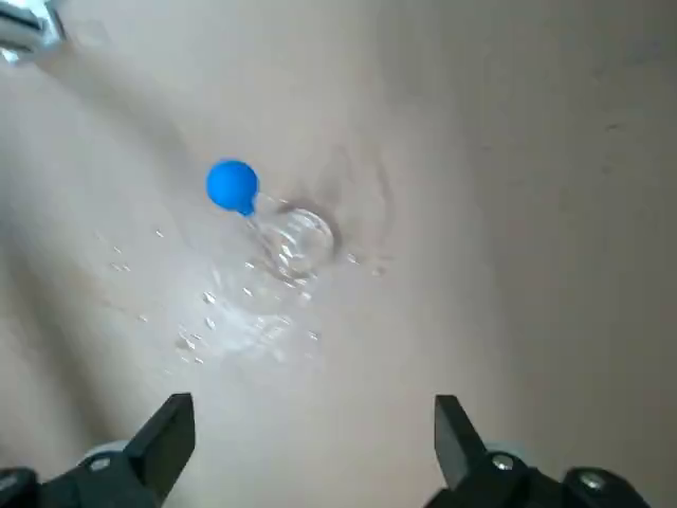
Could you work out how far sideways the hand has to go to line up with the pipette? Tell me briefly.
From here, 6.1cm to the left.

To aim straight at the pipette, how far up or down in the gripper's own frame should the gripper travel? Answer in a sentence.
Move 8.7cm up.

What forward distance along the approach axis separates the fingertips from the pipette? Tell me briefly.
About 11.7cm along the axis.

